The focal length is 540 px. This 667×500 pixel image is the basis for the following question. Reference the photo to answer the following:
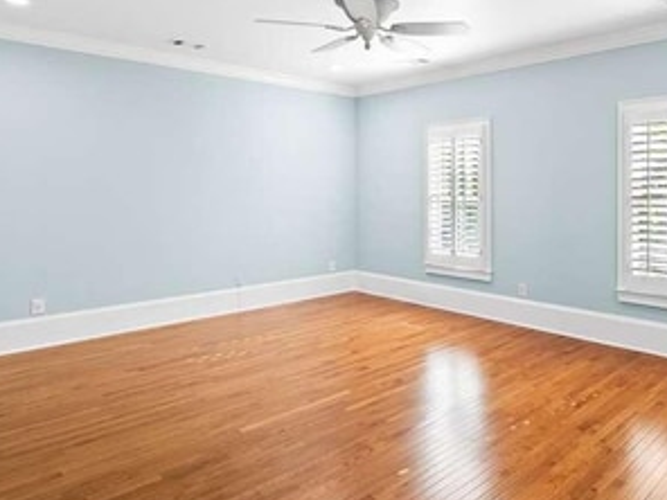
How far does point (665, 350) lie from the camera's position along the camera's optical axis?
4.09 metres

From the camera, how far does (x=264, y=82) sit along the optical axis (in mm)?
6722

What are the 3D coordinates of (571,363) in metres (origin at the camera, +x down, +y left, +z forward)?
(0.92, -1.93, 4.15)

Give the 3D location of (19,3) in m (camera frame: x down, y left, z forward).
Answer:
(-1.95, 2.30, 4.76)

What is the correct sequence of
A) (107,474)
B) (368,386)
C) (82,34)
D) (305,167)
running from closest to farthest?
(107,474) → (368,386) → (82,34) → (305,167)

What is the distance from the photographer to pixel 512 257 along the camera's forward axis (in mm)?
5485

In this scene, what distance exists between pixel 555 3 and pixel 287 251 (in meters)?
4.45

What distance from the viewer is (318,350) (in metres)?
5.06

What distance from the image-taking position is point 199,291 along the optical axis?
6544 millimetres

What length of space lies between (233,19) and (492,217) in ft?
10.3

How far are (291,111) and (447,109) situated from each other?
1991mm

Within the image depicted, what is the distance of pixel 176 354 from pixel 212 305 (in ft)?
4.57

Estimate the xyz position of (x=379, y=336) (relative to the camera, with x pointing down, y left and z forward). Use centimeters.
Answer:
(80, -51, 535)

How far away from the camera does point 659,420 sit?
3028 millimetres

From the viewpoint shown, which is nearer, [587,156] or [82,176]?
[587,156]

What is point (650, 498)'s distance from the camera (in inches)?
90.1

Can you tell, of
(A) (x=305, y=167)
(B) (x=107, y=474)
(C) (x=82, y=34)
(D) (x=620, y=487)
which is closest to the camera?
(D) (x=620, y=487)

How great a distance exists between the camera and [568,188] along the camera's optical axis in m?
4.82

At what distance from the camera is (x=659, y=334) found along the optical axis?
162 inches

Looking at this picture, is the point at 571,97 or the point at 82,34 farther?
the point at 82,34

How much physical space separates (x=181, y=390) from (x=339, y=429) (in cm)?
141

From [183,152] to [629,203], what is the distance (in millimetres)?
4636

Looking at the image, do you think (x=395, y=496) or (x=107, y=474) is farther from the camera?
(x=107, y=474)
